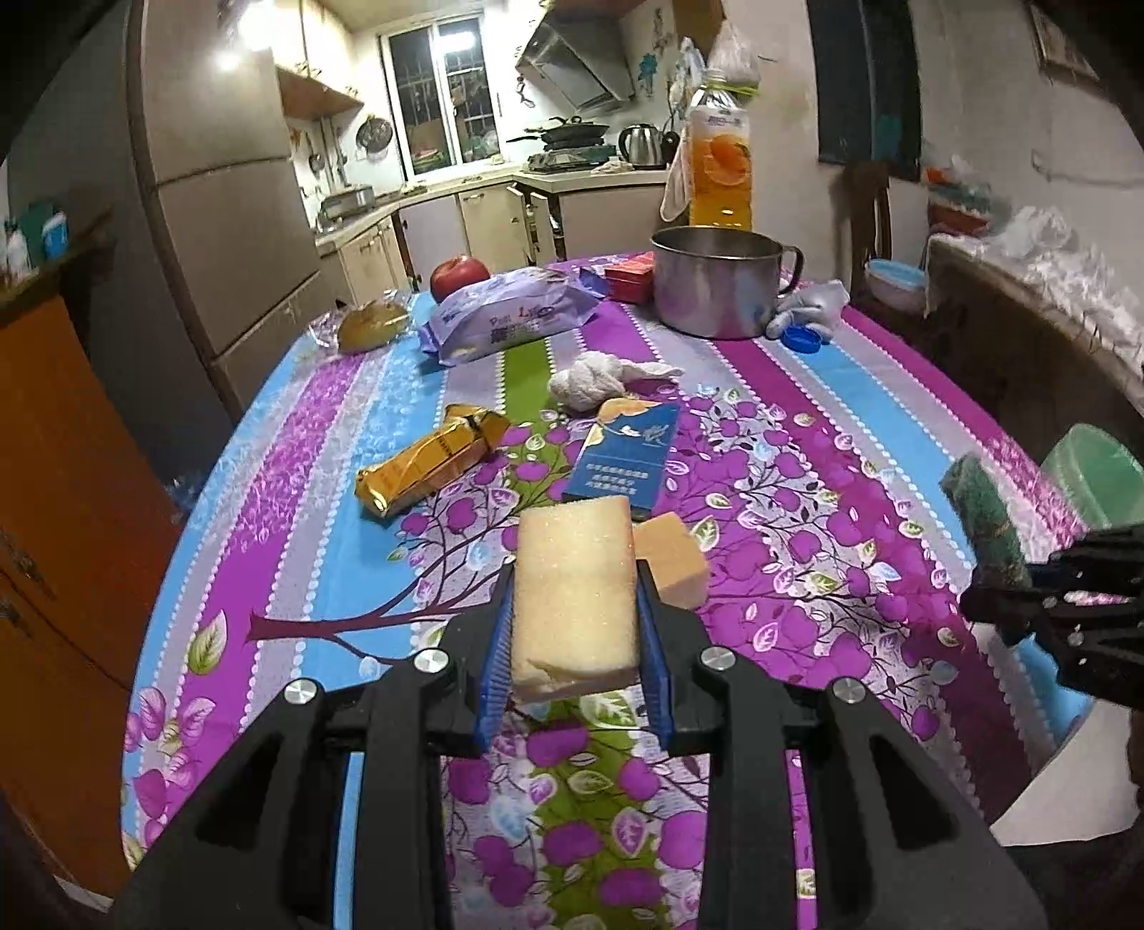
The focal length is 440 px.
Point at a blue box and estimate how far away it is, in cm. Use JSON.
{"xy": [625, 450], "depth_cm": 28.0}
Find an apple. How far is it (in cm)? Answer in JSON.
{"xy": [458, 272], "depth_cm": 49.0}
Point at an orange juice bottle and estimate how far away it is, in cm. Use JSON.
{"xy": [716, 117], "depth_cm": 38.6}
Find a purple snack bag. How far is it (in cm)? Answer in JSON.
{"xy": [522, 305], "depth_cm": 40.7}
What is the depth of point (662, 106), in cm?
135.0
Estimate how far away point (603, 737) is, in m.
0.17
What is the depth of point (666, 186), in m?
1.26
